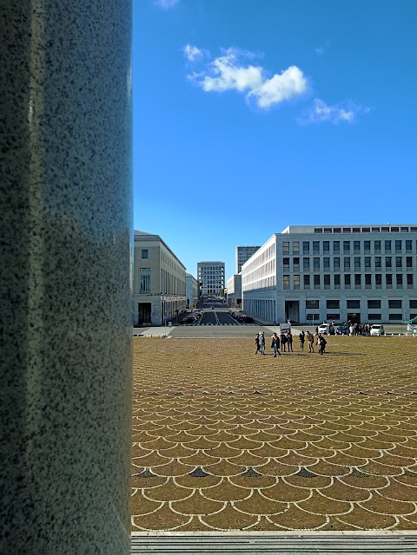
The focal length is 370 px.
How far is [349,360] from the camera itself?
20500mm

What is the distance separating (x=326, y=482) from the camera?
577 cm

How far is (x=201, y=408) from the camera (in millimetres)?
10203

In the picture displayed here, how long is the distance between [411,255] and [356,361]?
1836 inches

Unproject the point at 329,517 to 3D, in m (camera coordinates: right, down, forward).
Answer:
(1.55, 3.08, 4.77)

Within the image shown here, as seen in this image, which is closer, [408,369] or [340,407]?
[340,407]

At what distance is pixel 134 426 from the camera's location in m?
8.78

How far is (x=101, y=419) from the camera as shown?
59.9 inches

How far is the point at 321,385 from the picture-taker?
44.2ft

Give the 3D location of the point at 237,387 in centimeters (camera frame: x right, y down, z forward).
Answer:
(103, 387, 1311)

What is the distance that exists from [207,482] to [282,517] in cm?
141

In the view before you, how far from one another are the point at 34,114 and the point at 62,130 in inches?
4.9

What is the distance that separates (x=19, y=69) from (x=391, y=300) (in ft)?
213

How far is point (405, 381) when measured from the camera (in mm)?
14211

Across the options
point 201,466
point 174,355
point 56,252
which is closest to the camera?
point 56,252

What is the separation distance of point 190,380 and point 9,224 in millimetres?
14003

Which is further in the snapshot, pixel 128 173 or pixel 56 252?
pixel 128 173

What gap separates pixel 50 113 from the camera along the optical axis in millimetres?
1301

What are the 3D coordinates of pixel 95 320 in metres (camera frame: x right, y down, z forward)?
(-0.46, 0.17, 1.51)

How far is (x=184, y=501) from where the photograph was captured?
204 inches

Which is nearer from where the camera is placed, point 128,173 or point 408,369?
point 128,173

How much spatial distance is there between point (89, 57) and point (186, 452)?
22.7 ft

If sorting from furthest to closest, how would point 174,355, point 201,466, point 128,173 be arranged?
point 174,355 > point 201,466 > point 128,173
